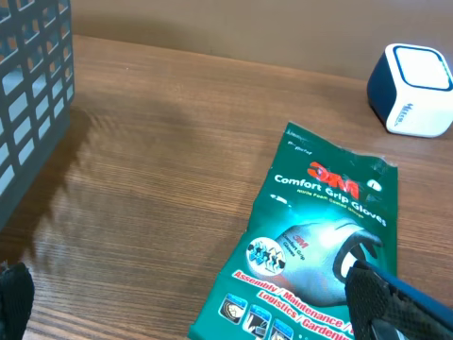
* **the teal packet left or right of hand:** right
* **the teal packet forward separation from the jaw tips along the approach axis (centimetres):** 15
